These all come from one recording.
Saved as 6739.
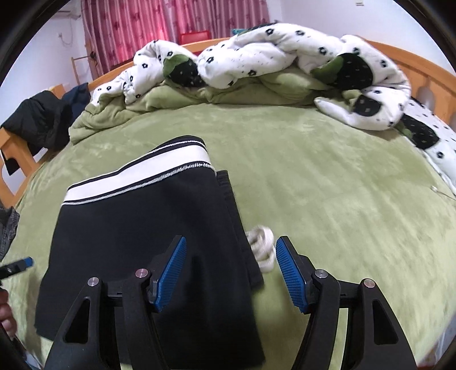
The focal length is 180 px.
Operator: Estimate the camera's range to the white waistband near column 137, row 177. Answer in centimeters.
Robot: 19.1 cm
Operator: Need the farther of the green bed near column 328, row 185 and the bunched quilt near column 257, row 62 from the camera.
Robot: the bunched quilt
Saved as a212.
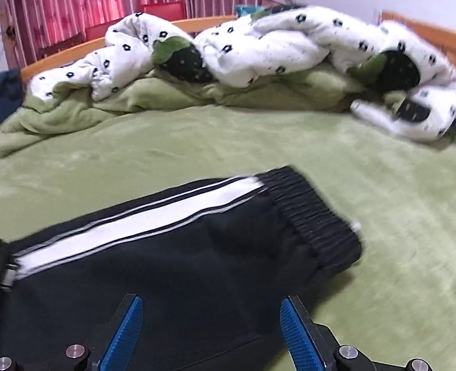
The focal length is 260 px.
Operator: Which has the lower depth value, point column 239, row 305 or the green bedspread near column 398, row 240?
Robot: point column 239, row 305
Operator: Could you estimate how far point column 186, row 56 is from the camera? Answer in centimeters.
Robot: 63.5 cm
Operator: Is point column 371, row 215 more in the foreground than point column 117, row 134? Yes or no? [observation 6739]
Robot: yes
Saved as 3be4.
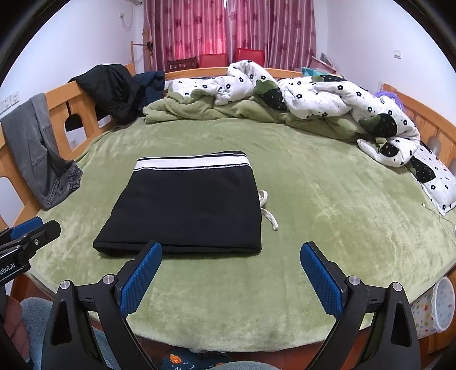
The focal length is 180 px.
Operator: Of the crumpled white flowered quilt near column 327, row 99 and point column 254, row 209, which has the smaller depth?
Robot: point column 254, row 209
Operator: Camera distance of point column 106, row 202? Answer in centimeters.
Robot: 39.3 cm
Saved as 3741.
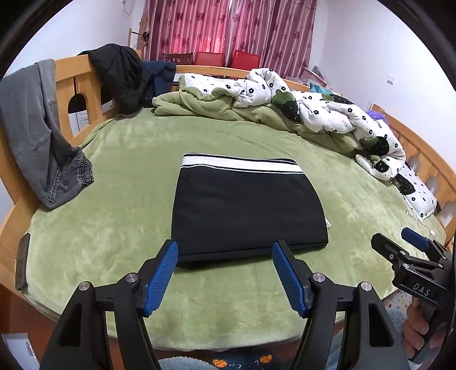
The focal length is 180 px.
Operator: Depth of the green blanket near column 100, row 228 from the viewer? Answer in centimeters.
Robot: 29.2 cm
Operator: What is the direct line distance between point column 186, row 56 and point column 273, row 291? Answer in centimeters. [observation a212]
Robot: 62.4 cm
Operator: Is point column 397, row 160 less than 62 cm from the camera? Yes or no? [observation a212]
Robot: yes
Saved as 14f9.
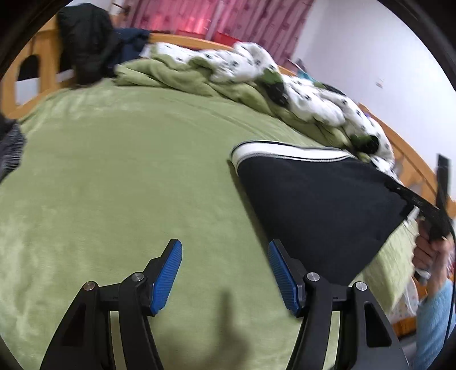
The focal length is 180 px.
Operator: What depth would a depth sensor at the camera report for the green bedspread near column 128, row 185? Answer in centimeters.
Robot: 21.6 cm
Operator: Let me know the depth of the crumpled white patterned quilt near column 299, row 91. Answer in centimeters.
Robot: 61.8 cm
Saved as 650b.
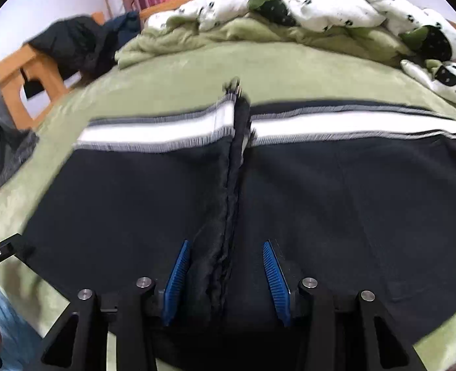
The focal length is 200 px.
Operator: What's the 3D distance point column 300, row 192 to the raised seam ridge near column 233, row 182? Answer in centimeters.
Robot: 5.9 cm
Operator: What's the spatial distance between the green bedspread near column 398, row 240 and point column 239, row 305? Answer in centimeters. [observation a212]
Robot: 22.3 cm
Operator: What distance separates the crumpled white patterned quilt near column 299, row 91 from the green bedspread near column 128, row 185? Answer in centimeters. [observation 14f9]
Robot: 76.1 cm
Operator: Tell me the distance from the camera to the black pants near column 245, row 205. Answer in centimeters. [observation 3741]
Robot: 35.0 cm
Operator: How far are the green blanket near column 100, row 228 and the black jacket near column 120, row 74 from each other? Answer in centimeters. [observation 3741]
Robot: 71.3 cm
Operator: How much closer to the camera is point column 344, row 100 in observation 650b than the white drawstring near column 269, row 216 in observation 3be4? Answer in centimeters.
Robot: 14.3 cm
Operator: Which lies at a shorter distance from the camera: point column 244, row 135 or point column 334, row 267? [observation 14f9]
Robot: point column 334, row 267
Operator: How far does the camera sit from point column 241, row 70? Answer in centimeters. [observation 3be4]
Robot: 72.1 cm
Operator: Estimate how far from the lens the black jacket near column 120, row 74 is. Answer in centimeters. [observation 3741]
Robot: 54.2 cm
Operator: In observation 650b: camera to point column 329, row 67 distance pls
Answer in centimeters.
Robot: 37.4 cm
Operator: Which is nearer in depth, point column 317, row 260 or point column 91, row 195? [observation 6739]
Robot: point column 317, row 260
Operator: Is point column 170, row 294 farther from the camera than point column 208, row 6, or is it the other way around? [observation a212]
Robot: point column 208, row 6
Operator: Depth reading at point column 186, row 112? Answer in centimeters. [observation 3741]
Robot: 78.8 cm
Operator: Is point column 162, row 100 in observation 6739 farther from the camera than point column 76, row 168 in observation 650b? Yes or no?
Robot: yes
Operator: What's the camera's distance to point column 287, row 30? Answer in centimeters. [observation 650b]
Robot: 50.9 cm
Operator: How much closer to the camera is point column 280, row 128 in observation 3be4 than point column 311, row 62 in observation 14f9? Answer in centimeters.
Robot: 91.5 cm
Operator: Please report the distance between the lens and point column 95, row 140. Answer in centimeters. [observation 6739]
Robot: 52.4 cm
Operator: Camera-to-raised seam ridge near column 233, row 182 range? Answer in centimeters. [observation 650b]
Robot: 17.8 cm
